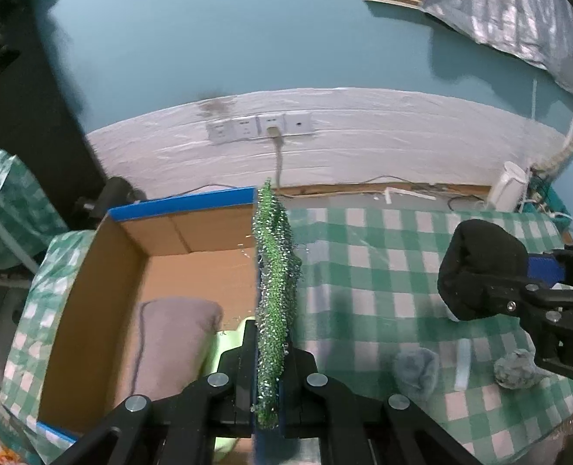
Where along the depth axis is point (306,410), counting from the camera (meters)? 0.067
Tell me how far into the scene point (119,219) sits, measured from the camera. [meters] 0.337
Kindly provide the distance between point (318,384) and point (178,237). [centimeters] 34.2
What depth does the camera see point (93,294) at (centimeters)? 26.9
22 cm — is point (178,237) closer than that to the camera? No.
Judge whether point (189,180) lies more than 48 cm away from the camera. Yes.
